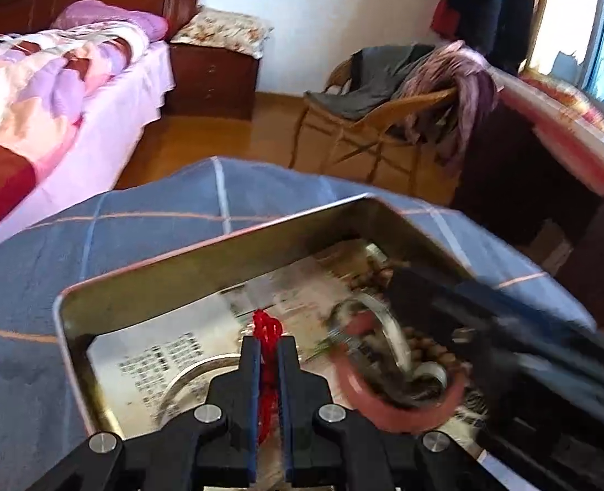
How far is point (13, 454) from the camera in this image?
0.085 m

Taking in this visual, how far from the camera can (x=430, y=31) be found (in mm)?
2013

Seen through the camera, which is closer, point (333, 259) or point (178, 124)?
point (333, 259)

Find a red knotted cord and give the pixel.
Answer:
[266,327]

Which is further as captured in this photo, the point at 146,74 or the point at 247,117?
the point at 247,117

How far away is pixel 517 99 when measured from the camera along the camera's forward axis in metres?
1.073

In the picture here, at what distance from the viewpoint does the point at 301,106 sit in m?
2.289

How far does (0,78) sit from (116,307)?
0.763 metres

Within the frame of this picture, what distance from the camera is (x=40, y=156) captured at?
432 mm

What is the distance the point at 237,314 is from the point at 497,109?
152.1cm

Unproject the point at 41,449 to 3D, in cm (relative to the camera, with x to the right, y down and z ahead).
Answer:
(-11.1, 8.9, 9.4)

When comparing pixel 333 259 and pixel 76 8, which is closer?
pixel 333 259

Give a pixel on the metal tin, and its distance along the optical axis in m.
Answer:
(206, 248), 0.156 m

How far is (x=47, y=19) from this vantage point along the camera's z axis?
4.217 ft

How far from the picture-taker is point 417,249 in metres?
0.204

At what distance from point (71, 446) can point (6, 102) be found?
2.310ft

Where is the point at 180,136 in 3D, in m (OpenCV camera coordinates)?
(-0.631, -0.583, 1.650)

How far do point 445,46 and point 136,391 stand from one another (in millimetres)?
1203

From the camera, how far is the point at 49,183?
1.711ft
